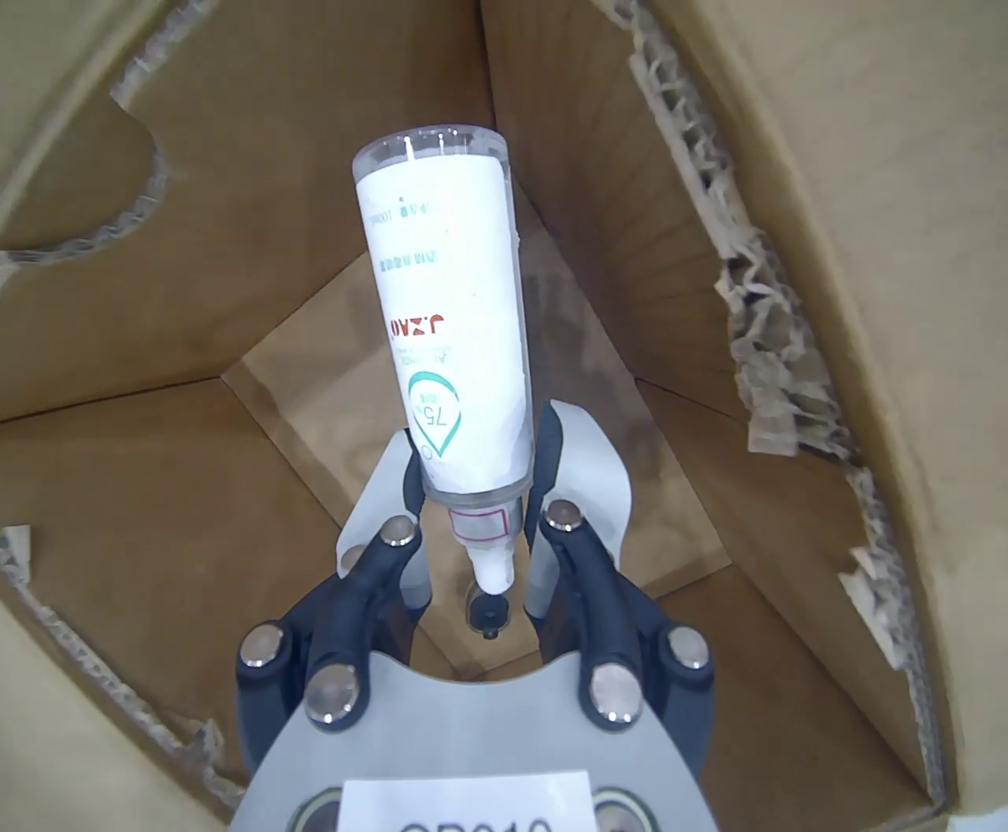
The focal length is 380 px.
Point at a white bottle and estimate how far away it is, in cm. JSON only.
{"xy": [435, 198], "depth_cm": 8.0}
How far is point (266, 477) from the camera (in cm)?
23.2
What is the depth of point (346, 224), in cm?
17.1
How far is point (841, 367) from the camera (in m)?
0.068
